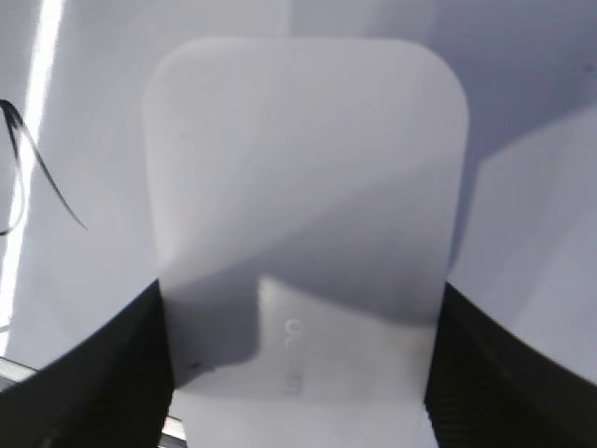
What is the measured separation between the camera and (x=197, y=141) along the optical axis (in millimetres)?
91

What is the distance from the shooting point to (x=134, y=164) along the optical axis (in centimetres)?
18.1

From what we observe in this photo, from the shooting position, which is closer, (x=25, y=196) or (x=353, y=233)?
(x=353, y=233)

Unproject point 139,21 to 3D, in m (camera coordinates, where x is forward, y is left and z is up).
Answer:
(0.164, 0.057, 0.066)

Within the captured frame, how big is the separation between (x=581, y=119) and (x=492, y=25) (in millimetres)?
44

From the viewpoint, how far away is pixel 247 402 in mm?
114

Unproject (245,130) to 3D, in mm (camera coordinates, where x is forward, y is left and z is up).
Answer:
(90, 11, 15)

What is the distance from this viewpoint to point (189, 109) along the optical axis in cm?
8.9

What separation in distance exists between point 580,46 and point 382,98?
0.336 ft

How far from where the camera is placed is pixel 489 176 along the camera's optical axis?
0.547ft

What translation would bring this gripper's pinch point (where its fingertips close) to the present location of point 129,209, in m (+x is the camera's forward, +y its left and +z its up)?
(0.067, 0.069, 0.024)

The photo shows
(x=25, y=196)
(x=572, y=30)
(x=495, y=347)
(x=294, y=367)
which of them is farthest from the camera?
(x=25, y=196)

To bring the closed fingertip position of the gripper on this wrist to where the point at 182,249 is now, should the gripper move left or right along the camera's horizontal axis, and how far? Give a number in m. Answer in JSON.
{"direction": "left", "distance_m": 0.024}

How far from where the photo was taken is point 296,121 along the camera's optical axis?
3.52 inches

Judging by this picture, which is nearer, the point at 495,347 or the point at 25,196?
the point at 495,347

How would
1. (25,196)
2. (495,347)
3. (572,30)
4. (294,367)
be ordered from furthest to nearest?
(25,196)
(572,30)
(294,367)
(495,347)

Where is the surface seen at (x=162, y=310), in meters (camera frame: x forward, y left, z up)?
(0.099, 0.030, -0.022)

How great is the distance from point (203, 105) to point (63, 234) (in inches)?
5.40

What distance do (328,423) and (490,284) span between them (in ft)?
0.32

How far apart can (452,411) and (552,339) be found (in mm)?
115

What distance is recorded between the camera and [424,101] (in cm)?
8.8

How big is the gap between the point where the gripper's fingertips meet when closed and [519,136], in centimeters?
10.0

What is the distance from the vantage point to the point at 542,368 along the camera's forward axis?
0.251 ft

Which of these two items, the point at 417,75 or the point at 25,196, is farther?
the point at 25,196

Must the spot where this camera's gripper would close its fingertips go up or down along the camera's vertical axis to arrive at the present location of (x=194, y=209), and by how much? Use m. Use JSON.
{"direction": "up", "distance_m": 0.025}

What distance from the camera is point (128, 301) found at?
0.659 feet

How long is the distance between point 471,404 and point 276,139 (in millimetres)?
61
